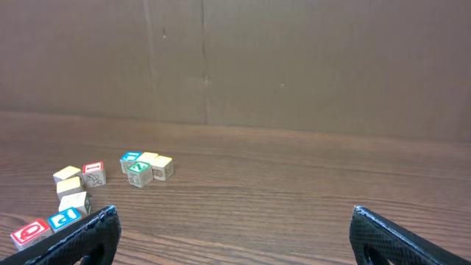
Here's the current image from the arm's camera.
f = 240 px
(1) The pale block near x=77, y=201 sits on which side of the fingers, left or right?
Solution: Left.
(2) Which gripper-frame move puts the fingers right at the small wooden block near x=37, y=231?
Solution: Left 23.6 cm, down 15.5 cm and forward 13.4 cm.
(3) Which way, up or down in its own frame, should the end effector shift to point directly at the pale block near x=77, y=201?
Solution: Down.
